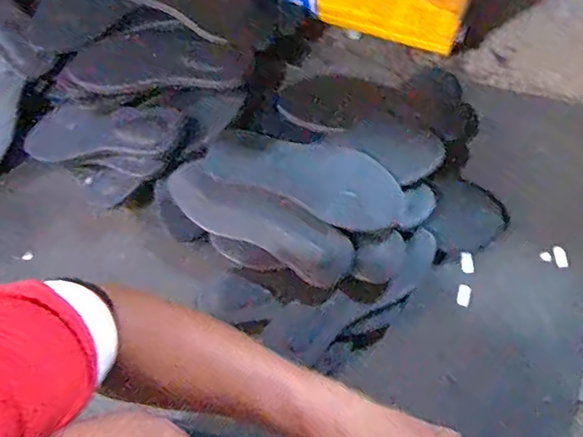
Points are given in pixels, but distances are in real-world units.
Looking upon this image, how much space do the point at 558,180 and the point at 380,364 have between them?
33.9cm

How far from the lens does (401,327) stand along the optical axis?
67.4 centimetres

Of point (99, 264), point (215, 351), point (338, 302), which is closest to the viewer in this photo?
point (215, 351)

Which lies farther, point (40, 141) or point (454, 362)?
point (40, 141)

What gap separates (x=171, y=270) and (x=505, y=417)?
0.453 m

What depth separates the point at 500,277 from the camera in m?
0.690

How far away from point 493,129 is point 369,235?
252mm

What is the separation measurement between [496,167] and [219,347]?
46.0 centimetres

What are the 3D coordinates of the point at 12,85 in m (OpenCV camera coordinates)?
(-0.396, -0.190, 0.783)

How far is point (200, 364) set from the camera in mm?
458

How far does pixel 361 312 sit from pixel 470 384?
0.166 metres

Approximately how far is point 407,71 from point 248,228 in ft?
1.086

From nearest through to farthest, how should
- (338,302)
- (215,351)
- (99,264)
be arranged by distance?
(215,351)
(338,302)
(99,264)

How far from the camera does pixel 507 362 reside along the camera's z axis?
2.197 feet

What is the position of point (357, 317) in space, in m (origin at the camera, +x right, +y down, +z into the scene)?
(0.079, 0.118, 0.653)

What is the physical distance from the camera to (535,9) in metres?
0.807

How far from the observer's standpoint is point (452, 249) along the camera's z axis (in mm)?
688

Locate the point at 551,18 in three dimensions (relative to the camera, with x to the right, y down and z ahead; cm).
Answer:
(38.4, -29.6, 79.9)

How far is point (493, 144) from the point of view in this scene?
0.737 m

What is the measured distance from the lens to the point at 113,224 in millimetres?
733

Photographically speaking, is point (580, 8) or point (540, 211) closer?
point (540, 211)

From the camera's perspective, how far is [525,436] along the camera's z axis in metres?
0.642

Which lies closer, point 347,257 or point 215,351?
point 215,351
